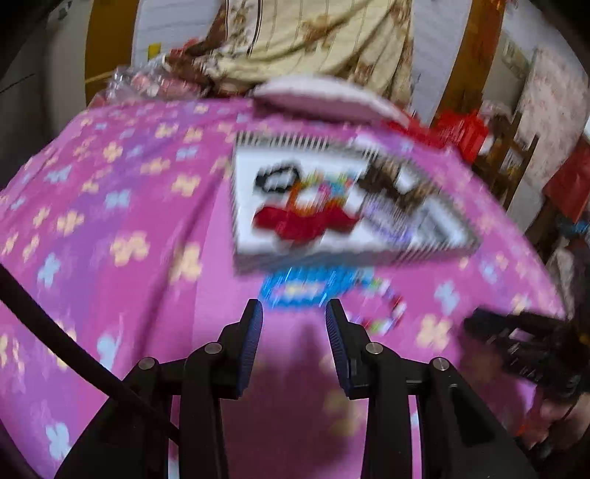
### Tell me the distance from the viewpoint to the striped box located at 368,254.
7.2 inches

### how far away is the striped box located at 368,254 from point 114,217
10.5 inches

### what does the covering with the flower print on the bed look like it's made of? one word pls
Fabric

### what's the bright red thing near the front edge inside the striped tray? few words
a red bow

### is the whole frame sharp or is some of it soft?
Some of it is soft, with the items in and around the tray looking blurry.

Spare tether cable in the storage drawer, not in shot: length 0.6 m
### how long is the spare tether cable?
The spare tether cable is 0.6 m long.

